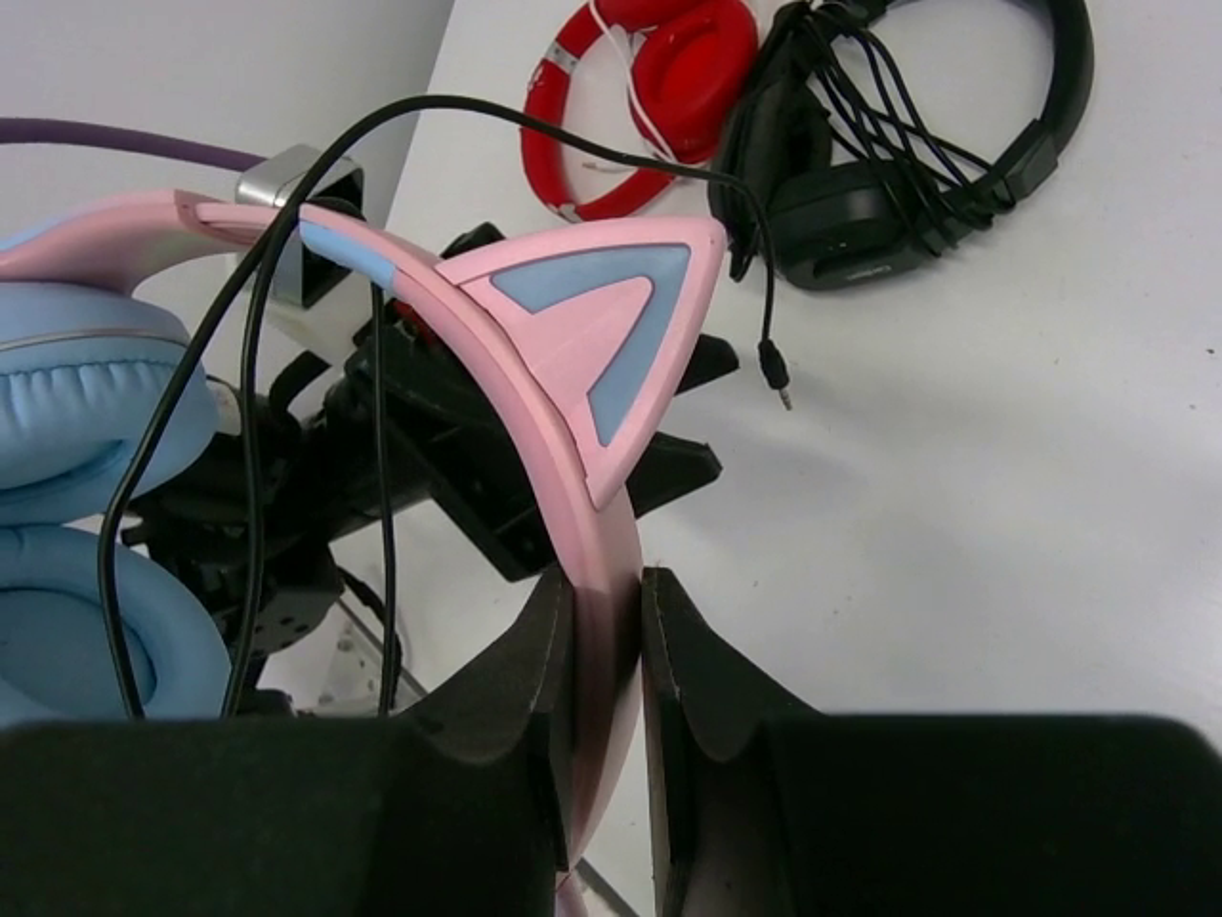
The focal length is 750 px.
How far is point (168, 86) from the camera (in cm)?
63.6
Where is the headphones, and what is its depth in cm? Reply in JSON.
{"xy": [697, 48], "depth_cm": 44.7}
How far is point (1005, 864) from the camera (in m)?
0.030
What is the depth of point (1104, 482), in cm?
33.6
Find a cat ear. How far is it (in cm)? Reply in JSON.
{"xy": [600, 304], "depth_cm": 12.8}
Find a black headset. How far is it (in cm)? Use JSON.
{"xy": [875, 214], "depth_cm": 34.7}
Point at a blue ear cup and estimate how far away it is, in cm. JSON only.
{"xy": [58, 673], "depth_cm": 17.5}
